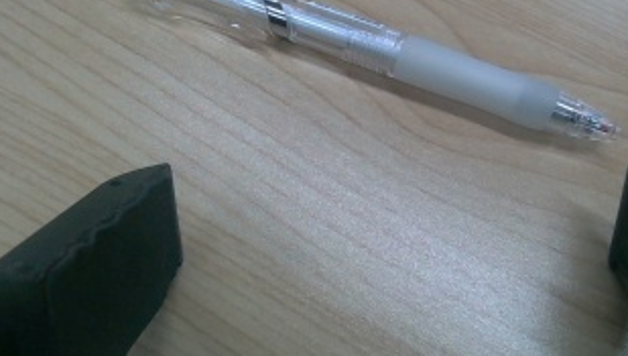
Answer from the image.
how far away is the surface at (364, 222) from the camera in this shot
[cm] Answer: 10.0 cm
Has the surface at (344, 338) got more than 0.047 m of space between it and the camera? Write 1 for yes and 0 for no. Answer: 1
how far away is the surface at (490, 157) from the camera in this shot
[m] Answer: 0.104 m
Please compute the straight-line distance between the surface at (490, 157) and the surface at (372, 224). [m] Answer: 0.033 m
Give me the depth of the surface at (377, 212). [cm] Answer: 10.1 cm
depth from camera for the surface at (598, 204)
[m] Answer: 0.097 m
